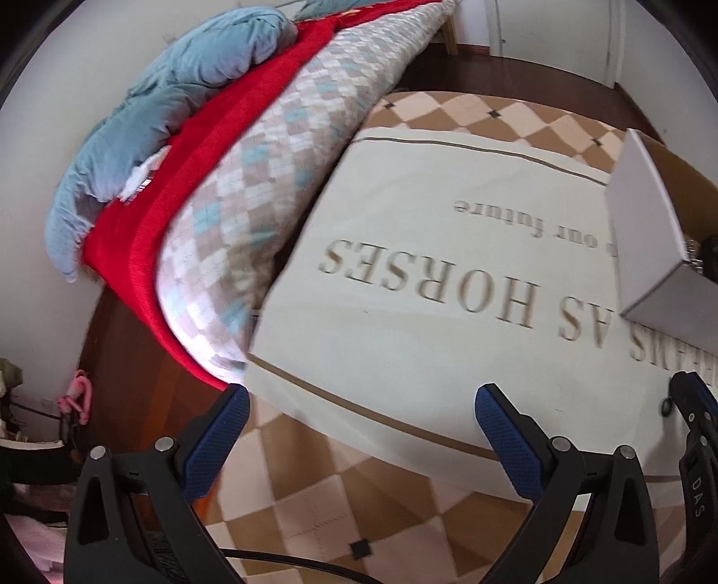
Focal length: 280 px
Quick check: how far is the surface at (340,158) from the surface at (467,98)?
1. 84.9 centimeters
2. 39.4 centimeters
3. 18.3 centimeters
3. 18.3 centimeters
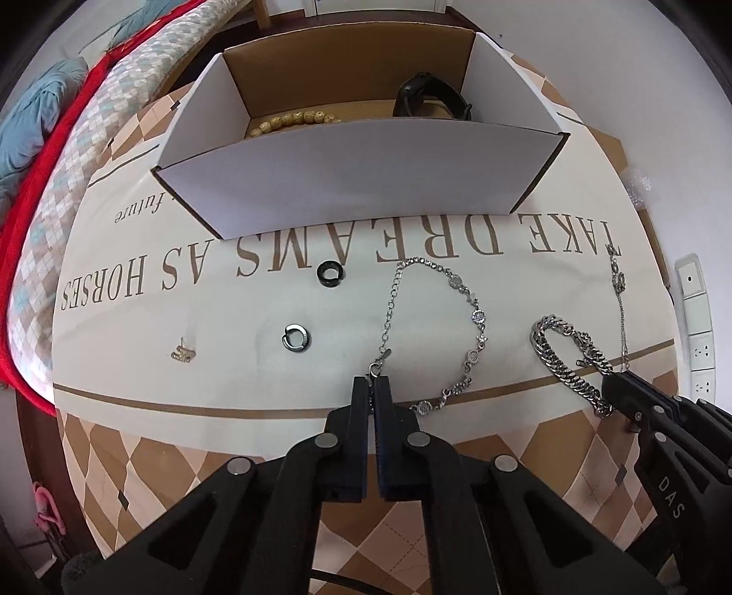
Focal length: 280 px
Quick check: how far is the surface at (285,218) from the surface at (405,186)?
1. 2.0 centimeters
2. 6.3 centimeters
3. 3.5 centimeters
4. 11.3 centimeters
2. 6.3 centimeters
